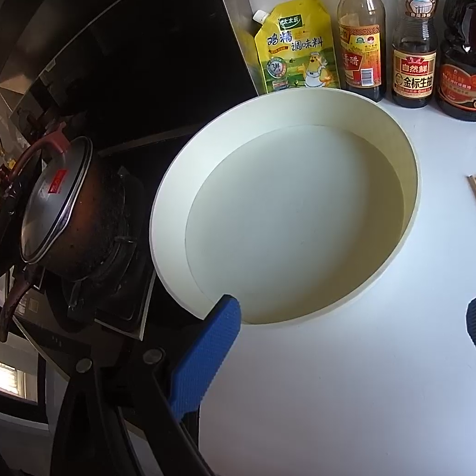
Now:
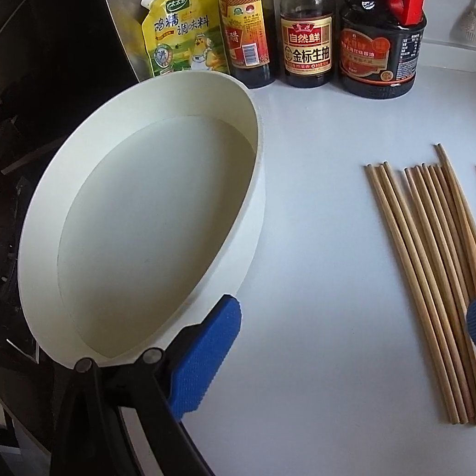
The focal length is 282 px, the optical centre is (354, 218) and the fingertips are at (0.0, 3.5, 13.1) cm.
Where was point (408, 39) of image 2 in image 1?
out of view
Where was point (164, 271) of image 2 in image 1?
[321, 254]
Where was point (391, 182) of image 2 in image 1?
out of view
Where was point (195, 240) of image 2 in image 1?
[348, 229]
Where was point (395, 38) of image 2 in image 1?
out of view
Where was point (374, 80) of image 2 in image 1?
[467, 107]
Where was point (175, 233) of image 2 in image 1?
[327, 223]
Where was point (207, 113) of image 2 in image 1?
[336, 125]
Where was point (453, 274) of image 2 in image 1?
out of view
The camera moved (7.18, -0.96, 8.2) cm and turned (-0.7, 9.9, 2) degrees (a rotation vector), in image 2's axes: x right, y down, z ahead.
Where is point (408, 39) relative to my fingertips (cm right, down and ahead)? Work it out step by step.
Same point in image 1: out of view, so can't triangulate
Depth ≈ 25.6 cm
Right of the camera ≈ 5.8 cm
Down from the camera ≈ -19.2 cm
From the fingertips = (right, down, depth) − fingertips = (5.8, -19.2, 25.6) − (0.0, 3.5, 13.1) = (5.8, -22.7, 12.5) cm
Would the fingertips close on that exact spot? no
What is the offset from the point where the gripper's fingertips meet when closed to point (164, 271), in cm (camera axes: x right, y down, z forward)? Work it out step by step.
Same point in image 1: (321, 254)
Lens distortion: too large to triangulate
Depth ≈ 18.4 cm
Right of the camera ≈ -15.1 cm
Down from the camera ≈ 4.2 cm
From the fingertips = (right, down, depth) − fingertips = (-15.1, 4.2, 18.4) − (0.0, 3.5, 13.1) = (-15.1, 0.7, 5.3) cm
Would the fingertips close on that exact spot? no
